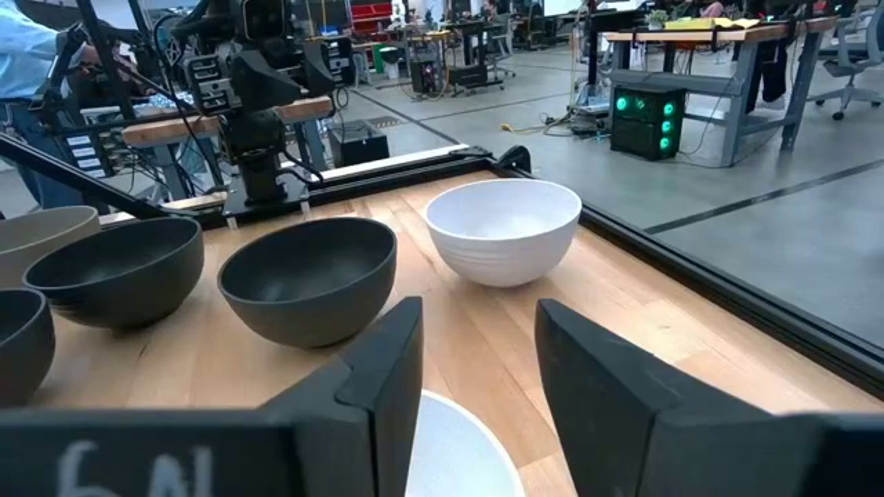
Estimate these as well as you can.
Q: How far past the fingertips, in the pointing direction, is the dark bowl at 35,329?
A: 0.187 m.
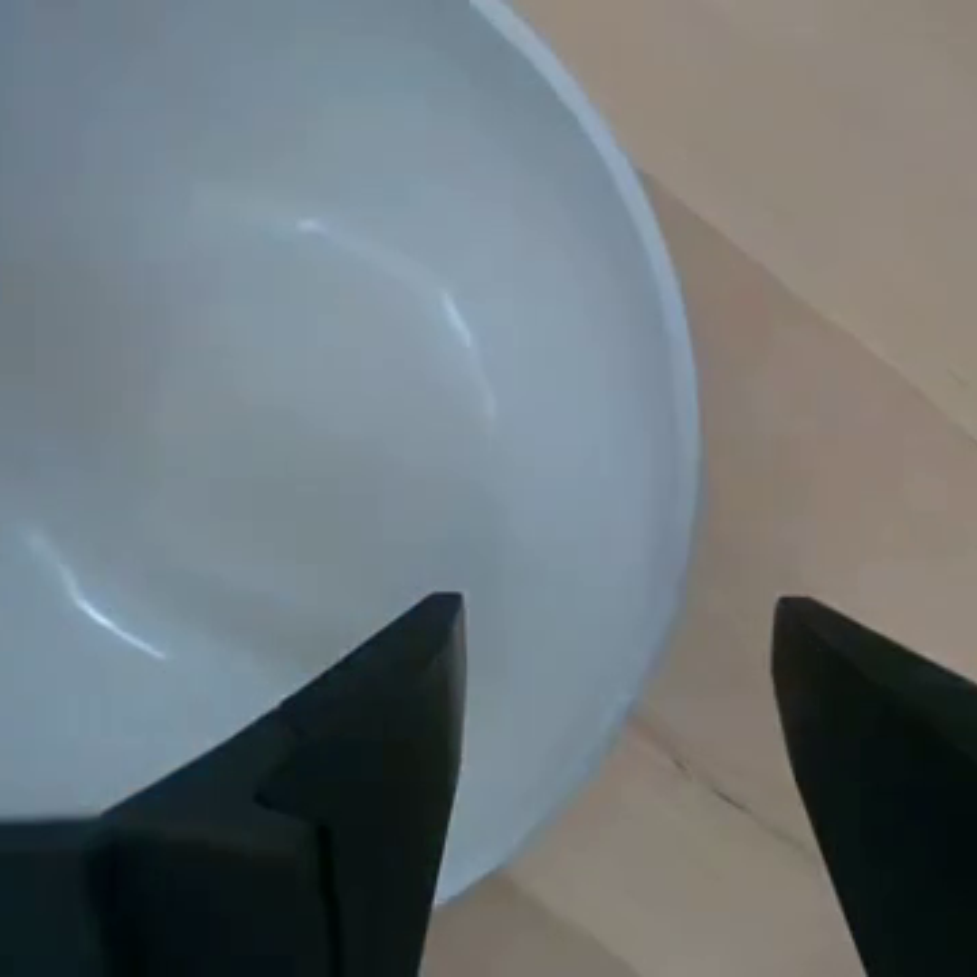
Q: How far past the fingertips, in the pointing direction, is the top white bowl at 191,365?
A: 0.080 m.
